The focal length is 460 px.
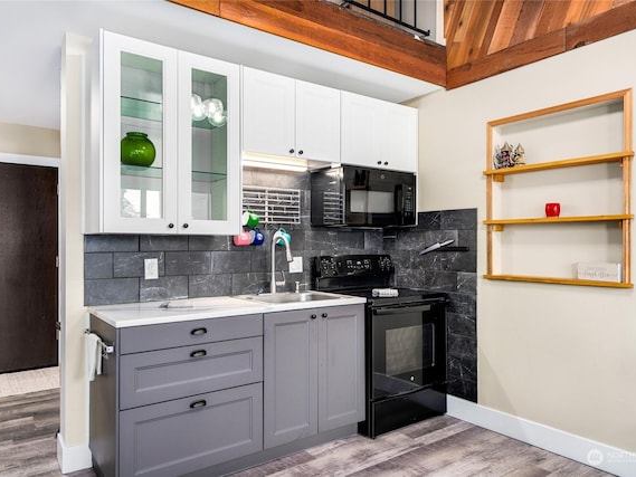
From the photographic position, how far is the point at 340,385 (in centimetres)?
279

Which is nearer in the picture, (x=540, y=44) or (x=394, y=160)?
(x=540, y=44)

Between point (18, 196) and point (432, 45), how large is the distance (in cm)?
395

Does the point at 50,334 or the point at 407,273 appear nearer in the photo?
the point at 407,273

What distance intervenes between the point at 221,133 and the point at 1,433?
2412 millimetres

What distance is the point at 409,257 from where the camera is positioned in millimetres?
3563

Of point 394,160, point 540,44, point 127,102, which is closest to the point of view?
point 127,102

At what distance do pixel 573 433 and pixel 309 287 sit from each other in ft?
6.02

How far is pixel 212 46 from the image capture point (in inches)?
102

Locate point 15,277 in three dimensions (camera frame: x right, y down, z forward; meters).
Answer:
(-2.89, 0.37, 4.35)

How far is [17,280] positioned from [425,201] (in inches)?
151

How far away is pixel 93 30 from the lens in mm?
2406

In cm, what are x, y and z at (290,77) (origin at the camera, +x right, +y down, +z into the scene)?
(-19, -108, 308)

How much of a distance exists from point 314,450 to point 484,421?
1176 millimetres

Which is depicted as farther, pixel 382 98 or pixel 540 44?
pixel 382 98

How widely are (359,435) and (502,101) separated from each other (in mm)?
2328

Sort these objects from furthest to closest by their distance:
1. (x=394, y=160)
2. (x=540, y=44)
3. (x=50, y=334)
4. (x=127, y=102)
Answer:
(x=50, y=334) > (x=394, y=160) > (x=540, y=44) > (x=127, y=102)

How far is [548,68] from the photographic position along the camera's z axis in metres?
2.76

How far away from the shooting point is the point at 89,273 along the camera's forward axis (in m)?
2.51

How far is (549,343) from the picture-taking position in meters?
2.75

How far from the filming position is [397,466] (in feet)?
8.25

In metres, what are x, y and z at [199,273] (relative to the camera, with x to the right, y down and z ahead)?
(-0.74, 0.22, 2.88)

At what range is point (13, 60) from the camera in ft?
9.04
